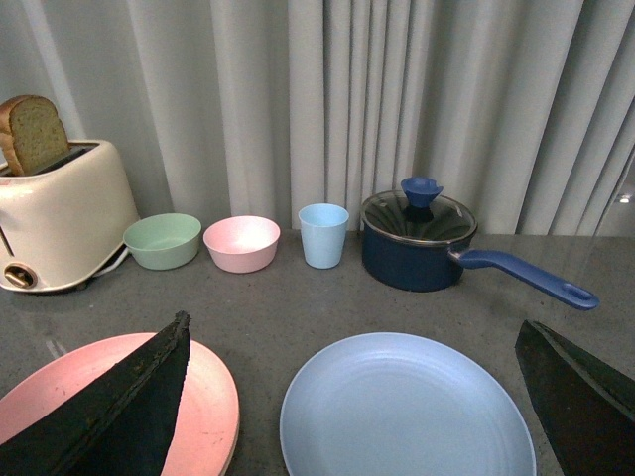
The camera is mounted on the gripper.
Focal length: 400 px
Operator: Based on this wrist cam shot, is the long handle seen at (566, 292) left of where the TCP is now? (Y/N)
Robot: N.
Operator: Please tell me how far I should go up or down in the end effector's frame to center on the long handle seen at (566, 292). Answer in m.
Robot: Move 0.189 m down.
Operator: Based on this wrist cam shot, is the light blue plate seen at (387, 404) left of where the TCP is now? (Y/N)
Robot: N.
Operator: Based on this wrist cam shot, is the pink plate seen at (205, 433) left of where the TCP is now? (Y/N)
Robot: Y.
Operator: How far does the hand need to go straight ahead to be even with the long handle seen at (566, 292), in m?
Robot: 0.266 m from the fingertips.
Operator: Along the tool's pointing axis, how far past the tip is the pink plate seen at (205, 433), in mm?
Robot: Approx. 146 mm.
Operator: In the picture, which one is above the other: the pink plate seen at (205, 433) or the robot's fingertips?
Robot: In the picture, the robot's fingertips are above the pink plate seen at (205, 433).
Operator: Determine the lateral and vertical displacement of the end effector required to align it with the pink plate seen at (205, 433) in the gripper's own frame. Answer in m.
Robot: The gripper should go 0.110 m left and 0.260 m down.
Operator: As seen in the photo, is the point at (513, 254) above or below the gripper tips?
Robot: In the photo, the point at (513, 254) is above the gripper tips.
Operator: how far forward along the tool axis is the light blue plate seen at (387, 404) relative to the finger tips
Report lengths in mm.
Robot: Around 188 mm forward.
